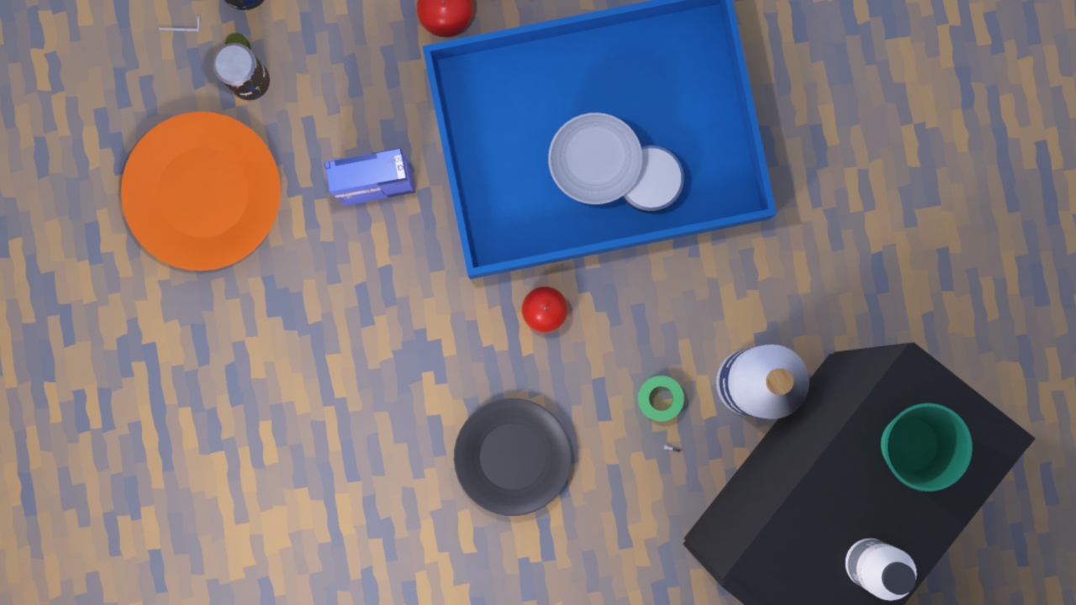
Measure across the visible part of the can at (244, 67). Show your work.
Real span: about 5.1 cm
Endpoints: (226, 86), (256, 57)
Apparent span = sqrt((256 - 226)^2 + (86 - 57)^2) = 42 px
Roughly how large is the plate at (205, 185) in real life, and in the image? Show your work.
Real span: about 20.5 cm
Endpoints: (144, 247), (256, 135)
Apparent span = sqrt((256 - 144)^2 + (247 - 135)^2) = 158 px
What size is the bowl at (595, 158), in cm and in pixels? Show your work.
Real span: about 12.0 cm
Endpoints: (548, 158), (641, 158)
Apparent span = 641 - 548 = 93 px
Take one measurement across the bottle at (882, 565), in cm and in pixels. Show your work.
Real span: about 4.8 cm
Endpoints: (869, 591), (892, 546)
Apparent span = sqrt((892 - 869)^2 + (591 - 546)^2) = 51 px
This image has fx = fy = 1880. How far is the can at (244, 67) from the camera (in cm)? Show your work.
Depth = focal length * real span / apparent span = 1880 * 5.1 / 42 = 228.3 cm
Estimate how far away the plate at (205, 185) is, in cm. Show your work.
Depth = focal length * real span / apparent span = 1880 * 20.5 / 158 = 243.9 cm
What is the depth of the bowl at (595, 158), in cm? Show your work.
Depth = focal length * real span / apparent span = 1880 * 12.0 / 93 = 242.6 cm
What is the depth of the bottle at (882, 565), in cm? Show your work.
Depth = focal length * real span / apparent span = 1880 * 4.8 / 51 = 176.9 cm
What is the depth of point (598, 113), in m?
2.38
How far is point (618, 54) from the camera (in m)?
2.47
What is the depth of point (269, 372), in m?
2.45
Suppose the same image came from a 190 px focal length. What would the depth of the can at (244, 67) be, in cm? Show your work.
Depth = focal length * real span / apparent span = 190 * 5.1 / 42 = 23.1 cm
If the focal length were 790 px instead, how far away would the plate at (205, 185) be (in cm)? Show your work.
Depth = focal length * real span / apparent span = 790 * 20.5 / 158 = 102.5 cm
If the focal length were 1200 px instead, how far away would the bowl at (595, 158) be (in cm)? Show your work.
Depth = focal length * real span / apparent span = 1200 * 12.0 / 93 = 154.8 cm
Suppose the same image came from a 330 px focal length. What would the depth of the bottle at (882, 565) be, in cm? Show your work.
Depth = focal length * real span / apparent span = 330 * 4.8 / 51 = 31.1 cm
